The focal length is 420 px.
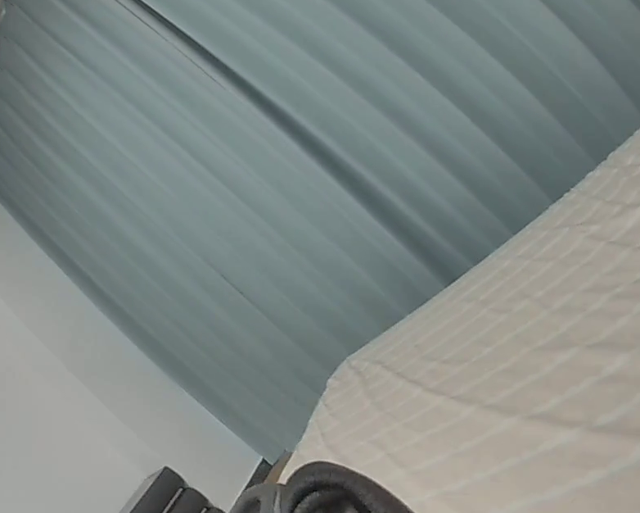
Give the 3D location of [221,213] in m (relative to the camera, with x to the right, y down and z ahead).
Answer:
(-0.436, -0.192, 1.845)

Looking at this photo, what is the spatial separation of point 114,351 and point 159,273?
66.4cm

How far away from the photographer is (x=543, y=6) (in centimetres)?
111.1

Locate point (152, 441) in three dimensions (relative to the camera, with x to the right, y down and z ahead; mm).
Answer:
(-953, 1068, 2205)

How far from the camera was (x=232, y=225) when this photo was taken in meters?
1.856

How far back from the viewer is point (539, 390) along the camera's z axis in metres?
0.607

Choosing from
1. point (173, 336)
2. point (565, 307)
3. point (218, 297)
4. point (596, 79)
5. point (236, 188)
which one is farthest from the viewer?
point (173, 336)

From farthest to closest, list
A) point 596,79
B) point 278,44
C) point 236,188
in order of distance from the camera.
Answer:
point 236,188
point 278,44
point 596,79

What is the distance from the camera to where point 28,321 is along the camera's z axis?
6.989 feet

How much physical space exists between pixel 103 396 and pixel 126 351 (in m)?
0.325

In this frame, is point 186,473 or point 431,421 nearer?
point 431,421

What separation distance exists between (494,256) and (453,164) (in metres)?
0.417

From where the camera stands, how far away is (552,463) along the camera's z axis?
47.6 centimetres

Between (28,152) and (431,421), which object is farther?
(28,152)

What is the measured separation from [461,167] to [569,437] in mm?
1086

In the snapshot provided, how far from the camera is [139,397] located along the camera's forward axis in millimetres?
2309

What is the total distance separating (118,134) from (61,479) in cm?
194.9

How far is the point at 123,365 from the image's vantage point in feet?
7.740

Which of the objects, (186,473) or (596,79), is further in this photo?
(186,473)

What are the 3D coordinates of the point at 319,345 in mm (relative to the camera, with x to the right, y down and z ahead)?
(1, 421, 1991)

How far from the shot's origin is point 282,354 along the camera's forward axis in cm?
210.7

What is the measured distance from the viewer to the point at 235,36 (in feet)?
4.811

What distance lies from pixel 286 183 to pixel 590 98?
1.117 m
